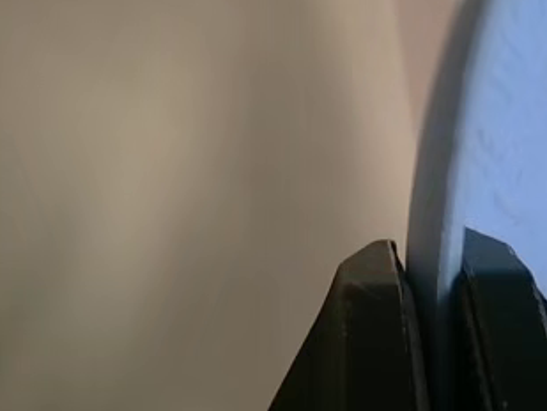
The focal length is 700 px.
<question>Tell me the distance from the viewpoint to the point at (x=303, y=374). Answer in centimetres.</question>
<answer>Close to 6.9 cm.</answer>
<question>Tell me the distance from the viewpoint to the point at (x=457, y=94). Answer in centimetres.</question>
<answer>Close to 7.9 cm.</answer>
<question>Tell me the distance from the viewpoint to the point at (x=432, y=381). Answer in centimetres.</question>
<answer>Close to 7.2 cm.</answer>
<question>Tell me the distance from the viewpoint to the point at (x=454, y=64). Answer in centimetres.</question>
<answer>Close to 8.2 cm.</answer>
<question>Tell me the distance from the viewpoint to the point at (x=533, y=38). Answer in centimetres.</question>
<answer>Close to 11.1 cm.</answer>
<question>Tell me the distance from the viewpoint to the point at (x=535, y=36). Answer in centimetres.</question>
<answer>Close to 11.2 cm.</answer>
<question>Estimate the camera's range to the point at (x=471, y=2). Answer in centimetres.</question>
<answer>8.4 cm.</answer>
